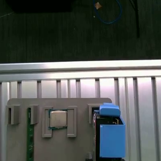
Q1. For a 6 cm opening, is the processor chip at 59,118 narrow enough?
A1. yep

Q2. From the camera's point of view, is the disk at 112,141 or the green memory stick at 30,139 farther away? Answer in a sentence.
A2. Of the green memory stick at 30,139 and the disk at 112,141, the one with the larger depth is the green memory stick.

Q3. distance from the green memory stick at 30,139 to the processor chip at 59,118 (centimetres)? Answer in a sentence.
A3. The Euclidean distance from the green memory stick at 30,139 to the processor chip at 59,118 measures 6.5 cm.

